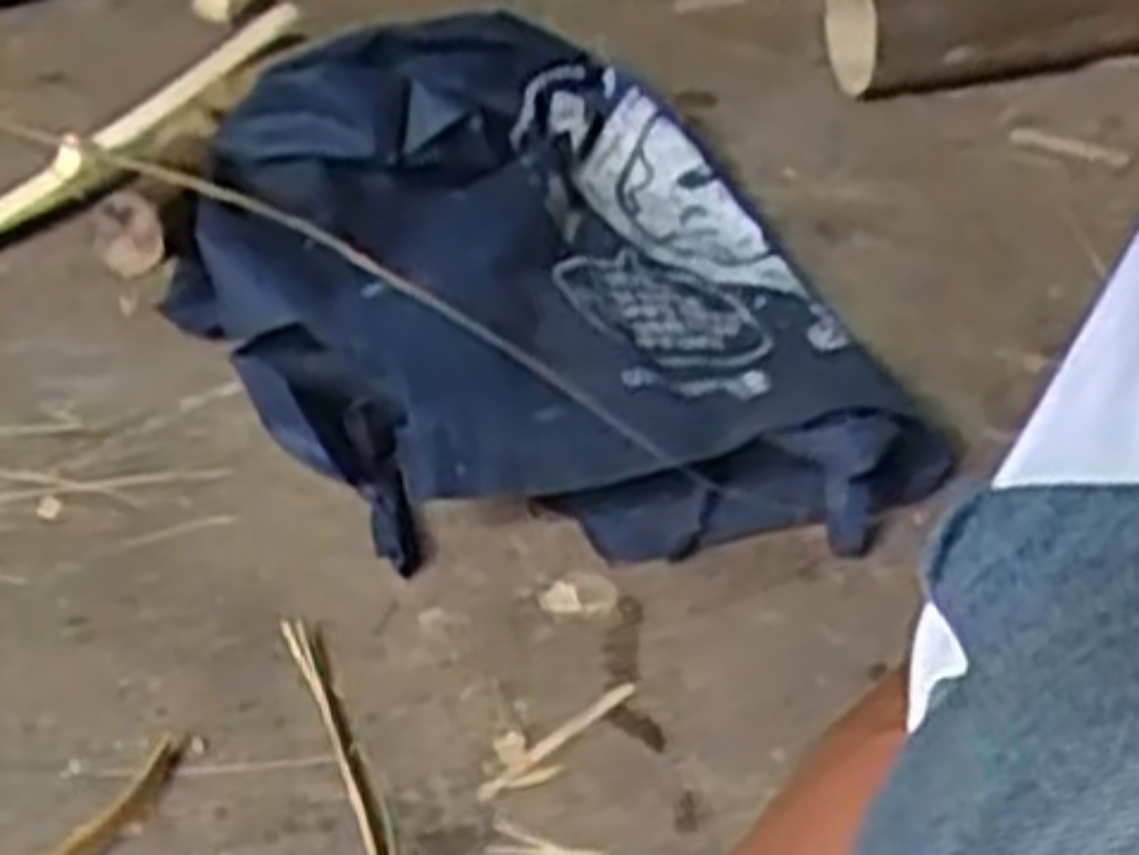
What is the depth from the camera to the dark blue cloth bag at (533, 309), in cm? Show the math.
Edge pixels: (382, 23), (848, 554)
Actual span parallel to the image plane ≈ 38.1 cm
Apparent span = sqrt((848 - 382)^2 + (554 - 23)^2) = 706 px
Focal length ≈ 1770 px
Depth = focal length * actual span / apparent span = 1770 * 38.1 / 706 = 95.5 cm
